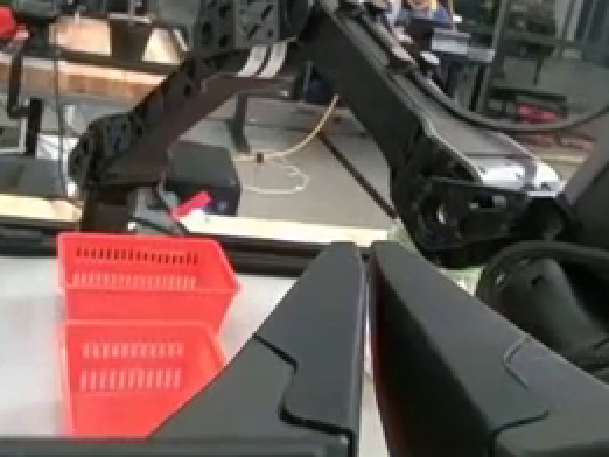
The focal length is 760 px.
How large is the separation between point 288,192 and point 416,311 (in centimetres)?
338.0

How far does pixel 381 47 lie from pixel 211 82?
195 mm

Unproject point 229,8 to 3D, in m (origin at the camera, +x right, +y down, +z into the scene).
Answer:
(-0.055, -0.164, 0.550)

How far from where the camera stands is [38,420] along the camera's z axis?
0.536m

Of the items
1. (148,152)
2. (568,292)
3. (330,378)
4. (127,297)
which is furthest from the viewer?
(148,152)

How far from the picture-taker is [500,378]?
6.9cm

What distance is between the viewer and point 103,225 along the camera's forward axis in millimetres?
785

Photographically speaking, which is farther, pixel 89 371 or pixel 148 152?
pixel 148 152

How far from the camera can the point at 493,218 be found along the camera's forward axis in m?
0.345

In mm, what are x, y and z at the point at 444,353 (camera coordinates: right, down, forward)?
(13, 12, 74)

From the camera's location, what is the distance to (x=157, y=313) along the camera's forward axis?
0.638 meters

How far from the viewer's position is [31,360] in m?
0.602

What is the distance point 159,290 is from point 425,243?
0.315 metres

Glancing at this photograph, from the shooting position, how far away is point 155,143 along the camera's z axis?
723mm

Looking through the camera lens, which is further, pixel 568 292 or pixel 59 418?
pixel 59 418

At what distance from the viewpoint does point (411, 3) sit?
4153 millimetres

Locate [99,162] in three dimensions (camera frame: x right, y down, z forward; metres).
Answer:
(-0.206, -0.068, 0.760)

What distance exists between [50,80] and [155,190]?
872 mm

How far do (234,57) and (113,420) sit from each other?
276 millimetres

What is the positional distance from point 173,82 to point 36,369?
257 millimetres

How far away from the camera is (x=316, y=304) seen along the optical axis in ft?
0.275

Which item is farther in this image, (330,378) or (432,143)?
(432,143)

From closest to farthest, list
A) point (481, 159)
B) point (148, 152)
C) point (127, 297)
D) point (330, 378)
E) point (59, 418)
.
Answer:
point (330, 378), point (481, 159), point (59, 418), point (127, 297), point (148, 152)
